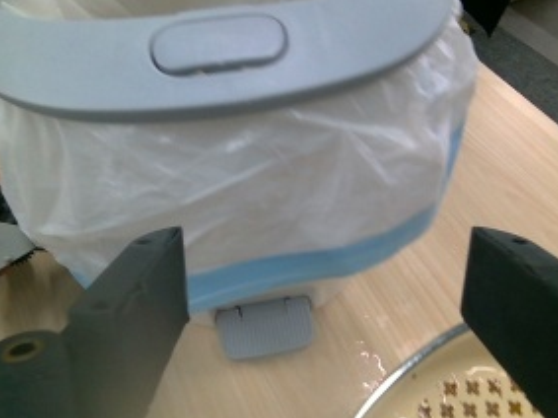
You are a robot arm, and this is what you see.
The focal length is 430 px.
(1) Assuming the axes x forward, y right, z down, what is the location of the plastic liner in centimeters relative to the camera?
Solution: (14.6, -2.4, -1.3)
(2) Using a camera-centered coordinate system with x forward, y right, z down, where is the pedal, in centimeters?
Solution: (31.0, -1.6, 7.0)
